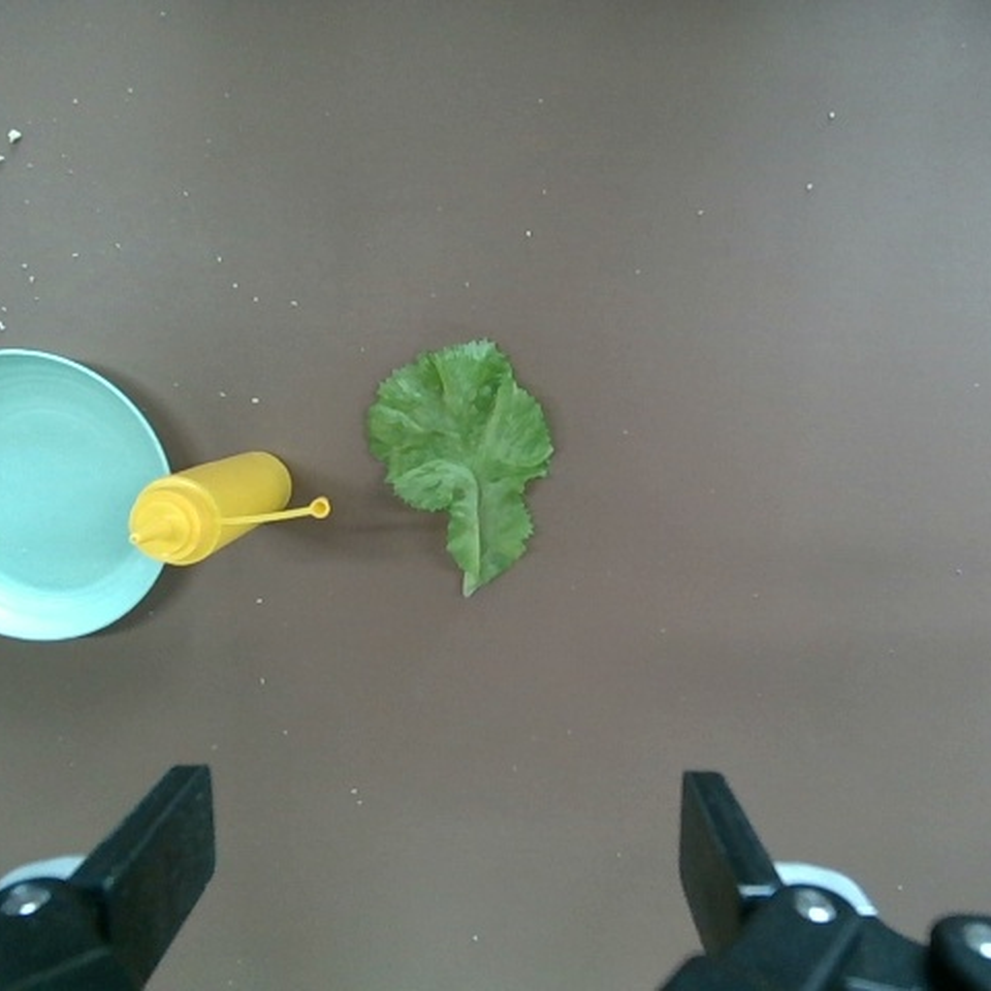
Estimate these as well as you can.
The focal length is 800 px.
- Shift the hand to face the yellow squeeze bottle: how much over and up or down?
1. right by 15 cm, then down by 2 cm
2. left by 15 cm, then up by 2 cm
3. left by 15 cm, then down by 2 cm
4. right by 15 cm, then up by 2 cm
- 2
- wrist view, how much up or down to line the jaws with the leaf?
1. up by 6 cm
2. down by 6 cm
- 1
